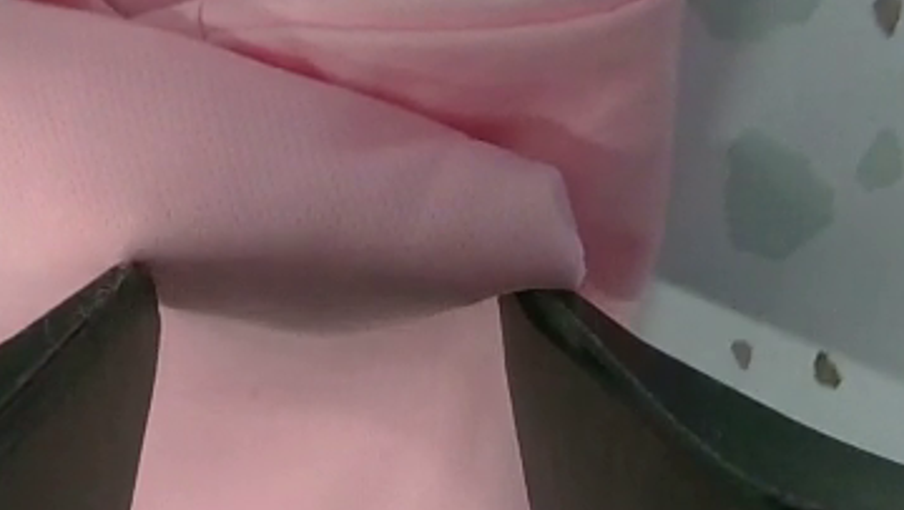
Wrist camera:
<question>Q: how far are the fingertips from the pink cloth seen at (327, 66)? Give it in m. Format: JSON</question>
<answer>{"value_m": 0.033}</answer>
